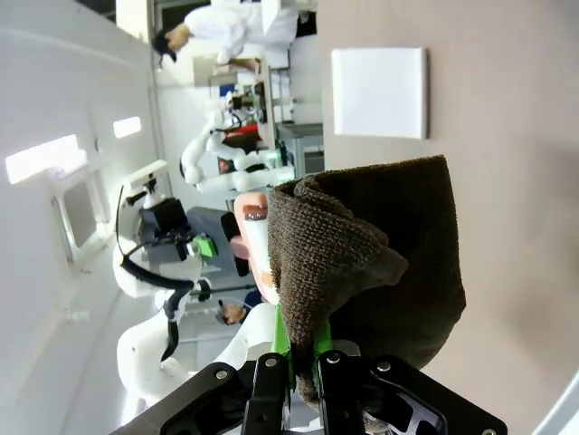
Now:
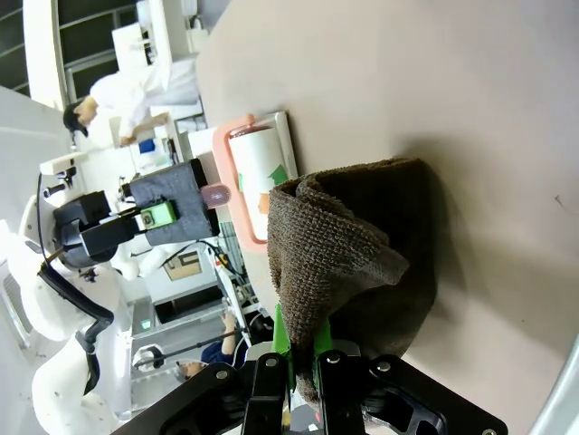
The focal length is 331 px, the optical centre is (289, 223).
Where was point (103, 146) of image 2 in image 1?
[184, 83]
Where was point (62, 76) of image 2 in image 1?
[151, 10]
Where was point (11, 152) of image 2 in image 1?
[92, 74]
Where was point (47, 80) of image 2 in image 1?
[136, 12]
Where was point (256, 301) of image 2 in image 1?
hidden
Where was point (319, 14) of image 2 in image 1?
out of view
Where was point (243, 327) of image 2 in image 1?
hidden
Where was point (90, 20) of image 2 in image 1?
out of view
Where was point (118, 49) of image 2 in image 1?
out of view
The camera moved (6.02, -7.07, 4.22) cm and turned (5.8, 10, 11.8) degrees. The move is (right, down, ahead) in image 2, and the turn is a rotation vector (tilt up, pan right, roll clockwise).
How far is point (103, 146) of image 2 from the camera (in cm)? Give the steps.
In image 1: (184, 83)
Lens distortion: too large to triangulate
Depth by eye ~ 520.6 cm
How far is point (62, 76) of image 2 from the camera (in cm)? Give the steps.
In image 1: (151, 10)
Lens distortion: too large to triangulate
Depth by eye ~ 445.9 cm
